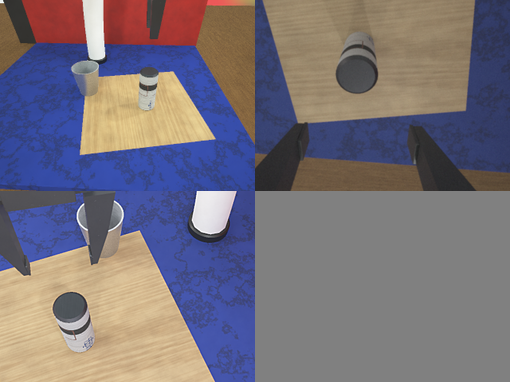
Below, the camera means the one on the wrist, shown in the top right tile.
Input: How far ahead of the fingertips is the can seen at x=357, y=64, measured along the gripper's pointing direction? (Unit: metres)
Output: 0.105
